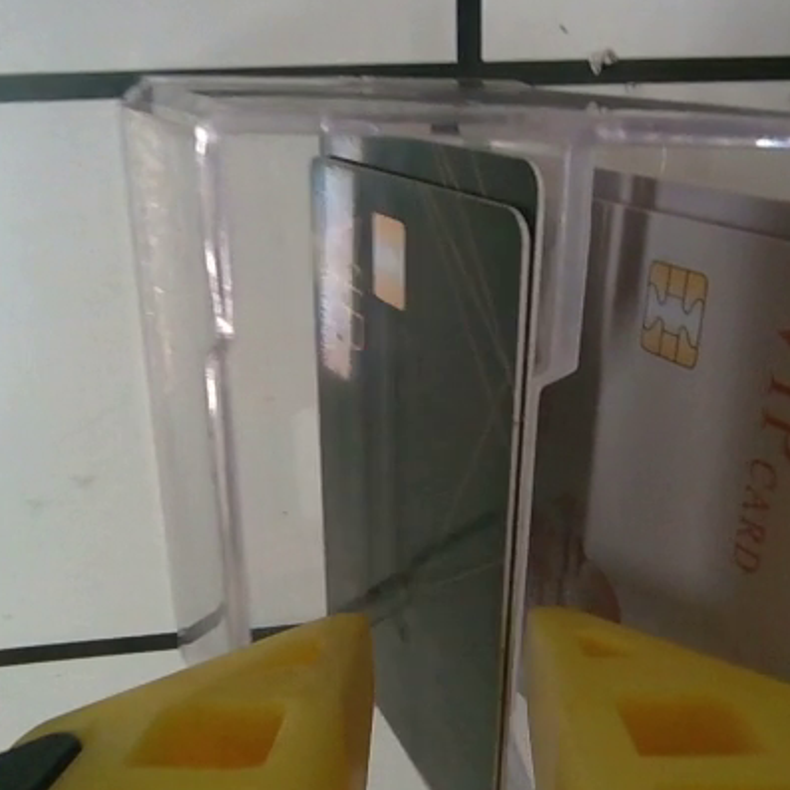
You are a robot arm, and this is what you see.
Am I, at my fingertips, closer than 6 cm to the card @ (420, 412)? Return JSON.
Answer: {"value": true}
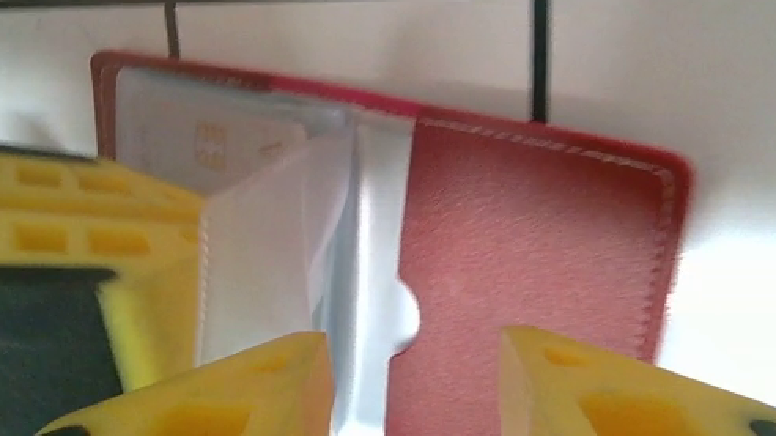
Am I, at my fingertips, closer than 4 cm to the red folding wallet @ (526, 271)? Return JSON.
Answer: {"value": false}
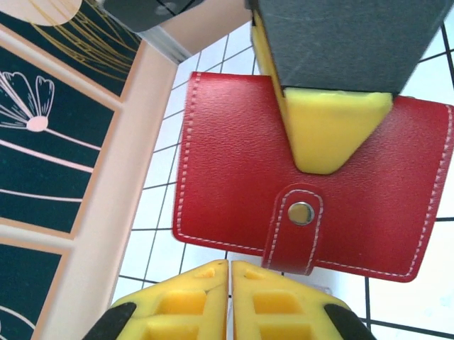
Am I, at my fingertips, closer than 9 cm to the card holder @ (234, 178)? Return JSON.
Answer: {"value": true}
